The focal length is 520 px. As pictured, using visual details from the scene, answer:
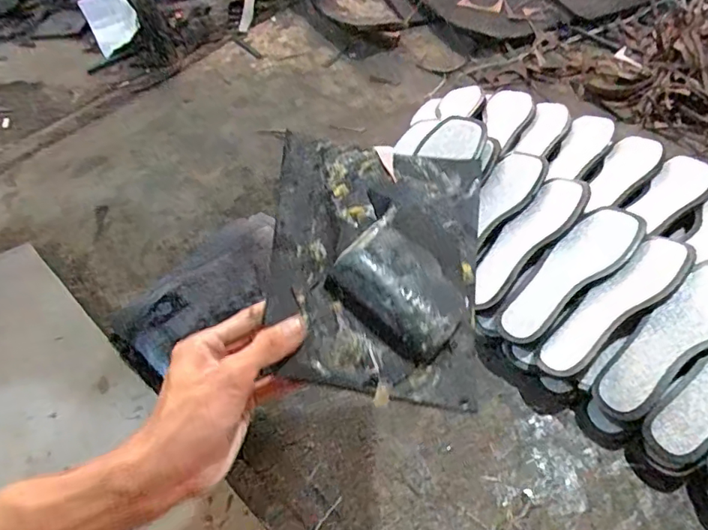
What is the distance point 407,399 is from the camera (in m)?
0.388

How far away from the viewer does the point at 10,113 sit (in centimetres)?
114.2

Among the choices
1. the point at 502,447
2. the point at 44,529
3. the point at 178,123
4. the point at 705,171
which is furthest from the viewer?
the point at 178,123

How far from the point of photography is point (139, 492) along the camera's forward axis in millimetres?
320

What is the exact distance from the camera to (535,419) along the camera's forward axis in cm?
63.2

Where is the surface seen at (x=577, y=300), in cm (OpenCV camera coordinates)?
(28.3, 4.6, 64.8)

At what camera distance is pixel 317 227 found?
425 mm

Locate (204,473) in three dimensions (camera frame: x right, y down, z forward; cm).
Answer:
(-9.6, 13.4, 33.6)

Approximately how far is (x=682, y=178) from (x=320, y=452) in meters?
0.648

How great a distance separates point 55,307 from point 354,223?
54.8 centimetres

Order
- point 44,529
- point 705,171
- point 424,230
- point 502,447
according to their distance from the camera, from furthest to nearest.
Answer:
point 705,171, point 502,447, point 424,230, point 44,529

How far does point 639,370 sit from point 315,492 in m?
0.403

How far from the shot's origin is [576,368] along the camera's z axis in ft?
1.990

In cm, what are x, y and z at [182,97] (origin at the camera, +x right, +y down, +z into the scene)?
(-35.9, -35.1, 111.2)

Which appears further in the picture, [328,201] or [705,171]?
[705,171]

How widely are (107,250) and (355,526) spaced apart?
588 mm

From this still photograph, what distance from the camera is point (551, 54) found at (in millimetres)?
1107

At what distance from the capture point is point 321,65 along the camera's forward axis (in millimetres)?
1176

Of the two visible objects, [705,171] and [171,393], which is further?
[705,171]

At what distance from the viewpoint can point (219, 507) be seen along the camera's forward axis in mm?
592

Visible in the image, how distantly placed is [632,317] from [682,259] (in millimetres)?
94

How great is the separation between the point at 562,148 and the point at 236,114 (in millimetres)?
642

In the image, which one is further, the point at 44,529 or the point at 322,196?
the point at 322,196
